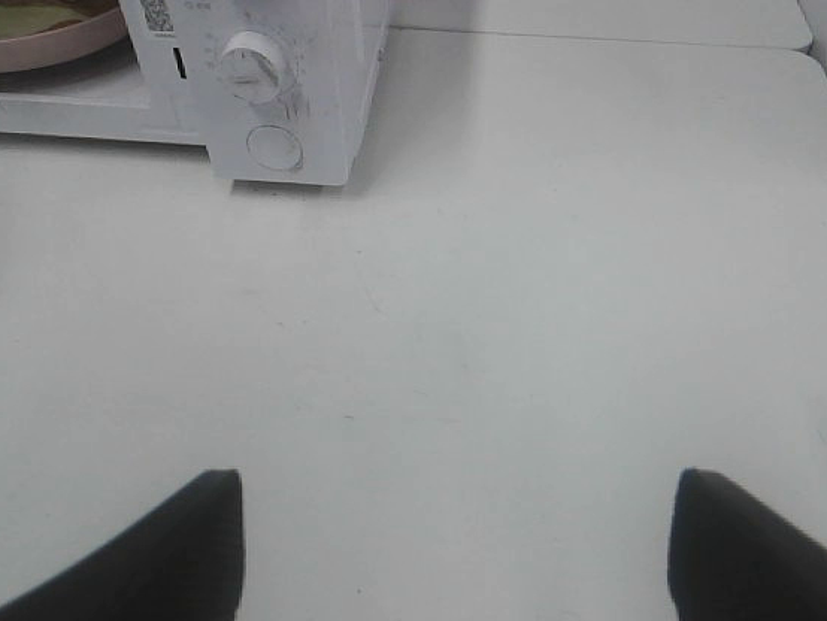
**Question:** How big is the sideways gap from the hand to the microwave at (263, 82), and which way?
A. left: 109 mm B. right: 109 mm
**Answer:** A

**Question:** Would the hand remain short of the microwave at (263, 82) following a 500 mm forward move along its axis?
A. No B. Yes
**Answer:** A

